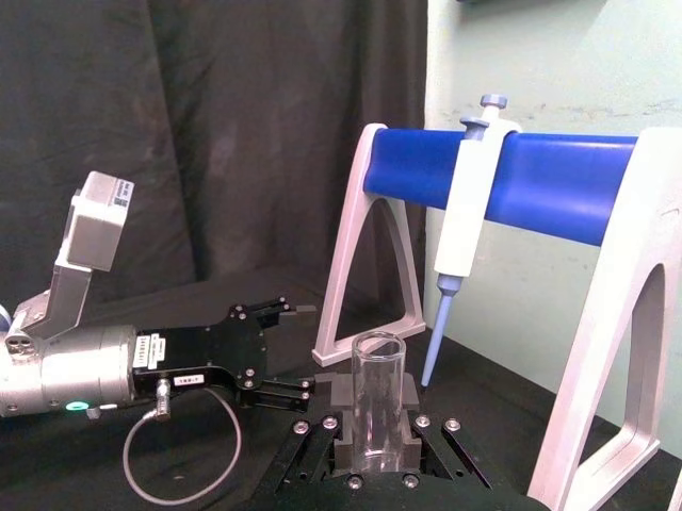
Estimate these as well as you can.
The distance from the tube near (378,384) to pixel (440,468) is 31 mm.
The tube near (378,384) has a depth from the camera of 134 mm.
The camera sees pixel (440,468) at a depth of 126 mm.
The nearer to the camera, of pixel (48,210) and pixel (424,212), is pixel (48,210).
